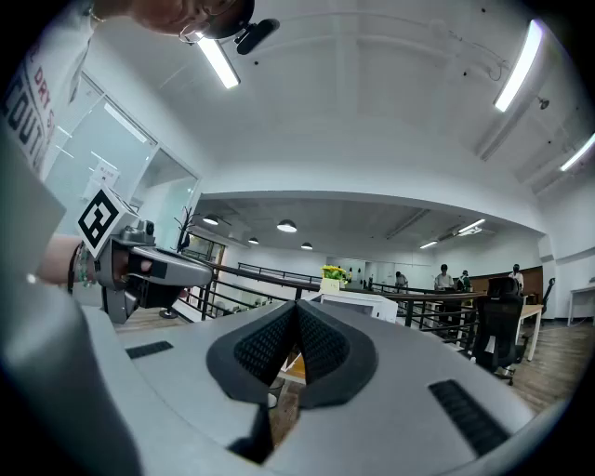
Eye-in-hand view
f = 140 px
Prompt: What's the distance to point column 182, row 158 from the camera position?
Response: Around 1.688 meters.

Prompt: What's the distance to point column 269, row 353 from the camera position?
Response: Around 0.073 meters.

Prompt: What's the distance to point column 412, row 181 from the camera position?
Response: Around 1.466 meters.

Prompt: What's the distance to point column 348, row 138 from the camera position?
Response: Around 1.847 meters.

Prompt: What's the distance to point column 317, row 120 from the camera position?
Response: Around 2.004 meters.

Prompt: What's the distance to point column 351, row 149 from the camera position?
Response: Around 1.790 meters.

